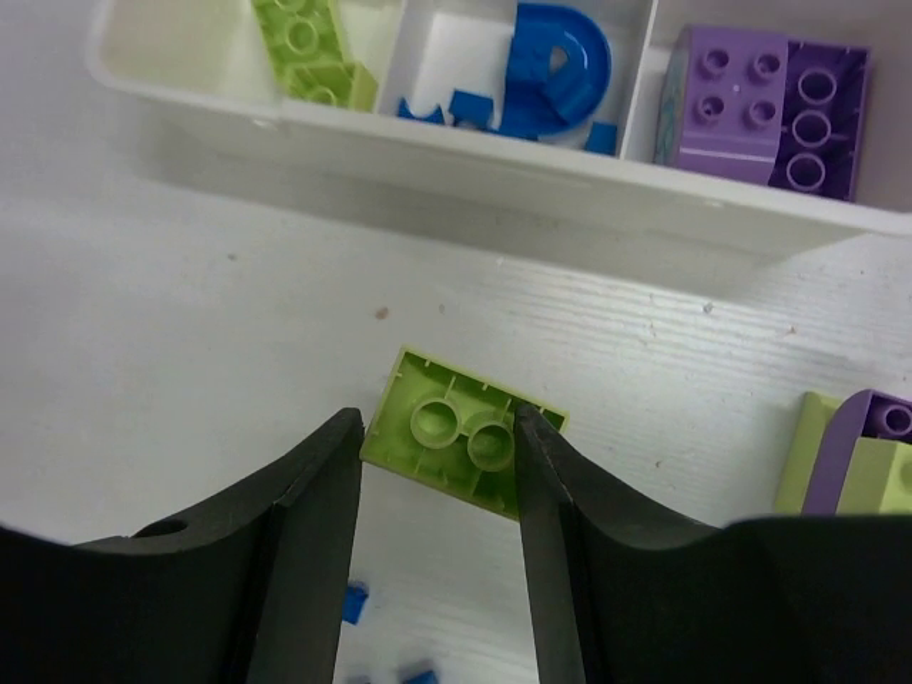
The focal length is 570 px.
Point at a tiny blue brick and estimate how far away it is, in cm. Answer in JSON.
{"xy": [356, 594], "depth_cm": 21.7}
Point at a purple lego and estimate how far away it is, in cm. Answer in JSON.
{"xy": [828, 74], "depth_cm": 19.6}
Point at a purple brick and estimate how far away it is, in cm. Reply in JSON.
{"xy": [723, 110], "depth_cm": 17.7}
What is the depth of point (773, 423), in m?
0.213
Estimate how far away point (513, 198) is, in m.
0.214
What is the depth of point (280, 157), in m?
0.230
